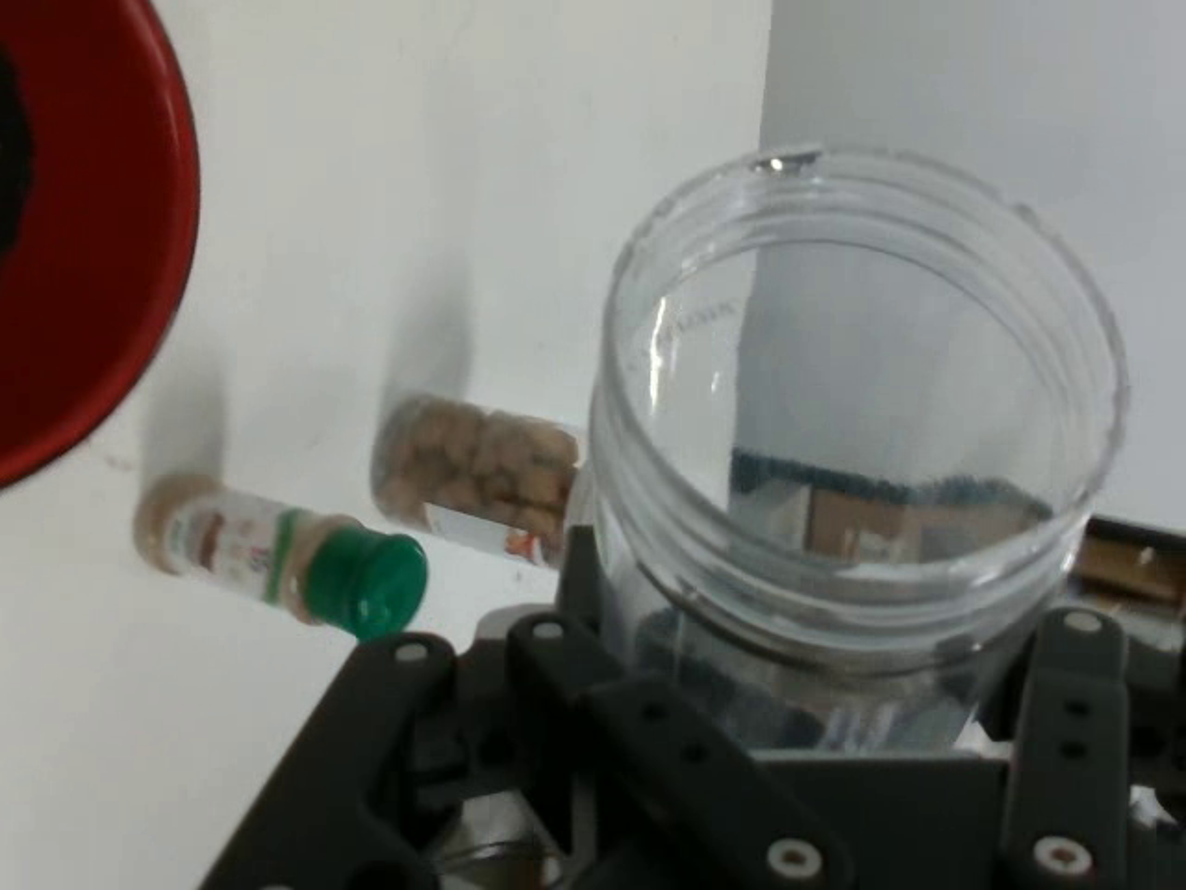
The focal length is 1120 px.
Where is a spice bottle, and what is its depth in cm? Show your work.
Position in the image: (356, 579)
Edge pixels: (265, 602), (293, 508)
Size in pixels = sqrt((293 - 265)**2 + (602 - 508)**2) = 98 px
True size ~ 3.2 cm
Depth = focal length * true size / size in pixels = 1120 * 3.2 / 98 = 36.6 cm
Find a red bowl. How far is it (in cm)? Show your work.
Position in the image: (97, 264)
Edge pixels: (15, 241), (193, 241)
Size in pixels = 193 - 15 = 178 px
True size ~ 5.0 cm
Depth = focal length * true size / size in pixels = 1120 * 5.0 / 178 = 31.5 cm
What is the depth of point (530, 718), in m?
0.136
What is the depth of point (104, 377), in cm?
30.5
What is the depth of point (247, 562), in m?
0.373
